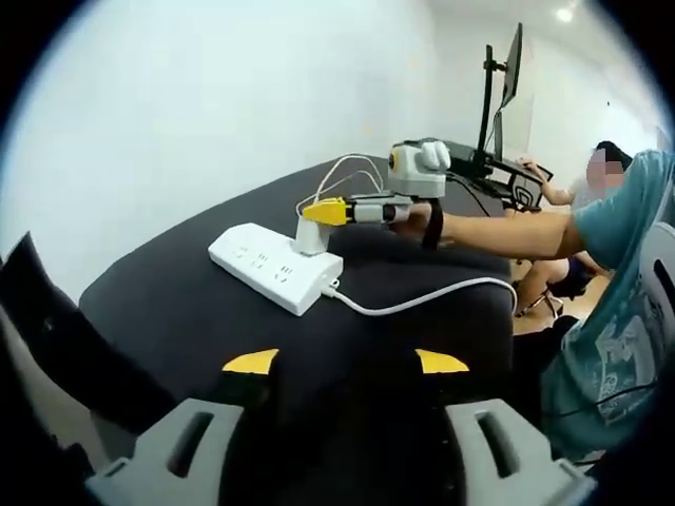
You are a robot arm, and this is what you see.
Which one's further back, the charger at x=310, y=236 or the spot at pixel x=335, y=83?
Answer:
The spot at pixel x=335, y=83
Check if the spot at pixel x=360, y=247 is closer to camera than the black table at x=190, y=307.
Answer:
No
Taking depth into account, what's the distance between the spot at pixel x=360, y=247 and the charger at x=310, y=236? Measure in inches. A rough figure will do.
Answer:
5 inches
Please tell me the depth of the spot at pixel x=167, y=246 as seen from the camera. Measure in inches. A rough figure will do.
Answer:
15 inches
Quick one: depth of the spot at pixel x=334, y=181? Measure in inches. A rough figure will do.
Answer:
26 inches
i need the depth for the spot at pixel x=299, y=237
Measure in inches. A rough figure will do.
Answer:
11 inches
